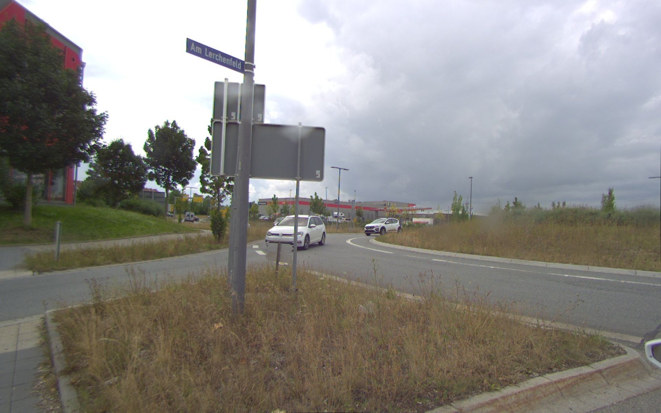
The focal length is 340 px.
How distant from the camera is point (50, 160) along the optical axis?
1380 cm

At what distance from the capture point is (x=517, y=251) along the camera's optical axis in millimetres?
11714

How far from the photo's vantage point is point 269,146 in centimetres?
576

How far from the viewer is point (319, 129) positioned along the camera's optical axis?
19.2ft

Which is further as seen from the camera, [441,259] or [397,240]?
[397,240]

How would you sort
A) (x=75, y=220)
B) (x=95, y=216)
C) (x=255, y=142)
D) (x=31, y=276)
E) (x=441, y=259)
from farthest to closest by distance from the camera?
(x=95, y=216) > (x=75, y=220) > (x=441, y=259) > (x=31, y=276) > (x=255, y=142)

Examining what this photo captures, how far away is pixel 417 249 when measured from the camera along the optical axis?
1372 centimetres

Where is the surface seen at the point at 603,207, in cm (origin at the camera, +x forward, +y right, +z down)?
(1820, 1450, -7)

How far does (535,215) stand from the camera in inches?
709

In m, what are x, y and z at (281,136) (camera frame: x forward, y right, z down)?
(5.72, -0.88, -1.18)

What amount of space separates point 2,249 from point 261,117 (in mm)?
10459

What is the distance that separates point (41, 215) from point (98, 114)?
5241 millimetres

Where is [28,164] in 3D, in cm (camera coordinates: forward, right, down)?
(1351, -1214, -170)

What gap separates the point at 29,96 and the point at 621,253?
21.4m

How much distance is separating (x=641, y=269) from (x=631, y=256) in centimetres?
95

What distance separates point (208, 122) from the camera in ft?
18.6

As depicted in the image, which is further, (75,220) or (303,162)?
(75,220)

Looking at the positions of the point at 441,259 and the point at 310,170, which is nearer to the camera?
the point at 310,170

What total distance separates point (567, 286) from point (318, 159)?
5.62 meters

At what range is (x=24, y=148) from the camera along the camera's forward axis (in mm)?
12151

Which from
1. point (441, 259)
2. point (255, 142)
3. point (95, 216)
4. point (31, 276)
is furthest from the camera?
point (95, 216)

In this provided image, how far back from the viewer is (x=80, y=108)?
13.8 m

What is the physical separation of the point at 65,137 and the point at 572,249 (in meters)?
19.6
